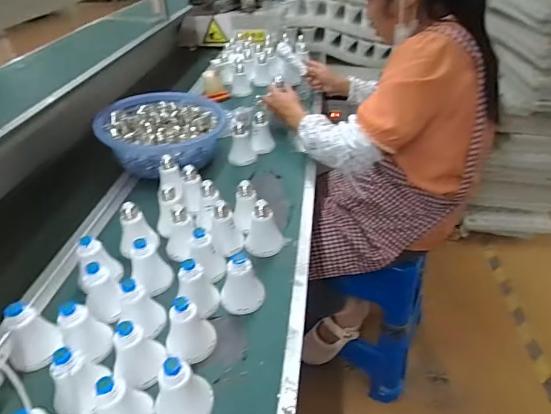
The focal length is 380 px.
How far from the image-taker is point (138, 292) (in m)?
0.507

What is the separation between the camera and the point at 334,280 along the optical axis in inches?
42.92

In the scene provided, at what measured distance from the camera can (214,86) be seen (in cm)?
123.5

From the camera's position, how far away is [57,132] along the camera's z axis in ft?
3.331

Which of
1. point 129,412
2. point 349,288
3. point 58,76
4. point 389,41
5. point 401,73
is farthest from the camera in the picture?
point 58,76

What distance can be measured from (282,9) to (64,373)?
61.25 inches

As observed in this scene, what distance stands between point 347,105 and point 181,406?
1023 millimetres

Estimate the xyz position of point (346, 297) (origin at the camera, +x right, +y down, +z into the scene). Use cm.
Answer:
(20.1, 25.4, 108.2)

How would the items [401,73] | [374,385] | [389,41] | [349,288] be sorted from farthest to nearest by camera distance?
[374,385], [349,288], [389,41], [401,73]

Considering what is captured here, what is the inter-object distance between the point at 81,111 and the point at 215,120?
47.5 centimetres

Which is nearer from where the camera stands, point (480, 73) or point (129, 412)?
point (129, 412)

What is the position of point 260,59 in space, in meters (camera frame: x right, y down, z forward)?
(-0.052, -0.500, 1.304)

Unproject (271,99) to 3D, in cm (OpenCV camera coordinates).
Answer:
(-1.0, -27.6, 99.1)

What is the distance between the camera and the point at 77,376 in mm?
434

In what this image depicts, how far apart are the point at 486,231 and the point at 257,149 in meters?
1.275

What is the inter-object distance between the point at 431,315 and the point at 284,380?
1.436 meters

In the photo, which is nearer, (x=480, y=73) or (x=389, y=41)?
(x=480, y=73)

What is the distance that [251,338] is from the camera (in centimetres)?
52.3

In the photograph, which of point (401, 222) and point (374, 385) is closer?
point (401, 222)

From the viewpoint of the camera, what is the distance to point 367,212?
35.82 inches

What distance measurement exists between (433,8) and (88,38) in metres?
2.061

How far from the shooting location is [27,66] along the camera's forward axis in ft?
6.143

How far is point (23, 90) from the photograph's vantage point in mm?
1899
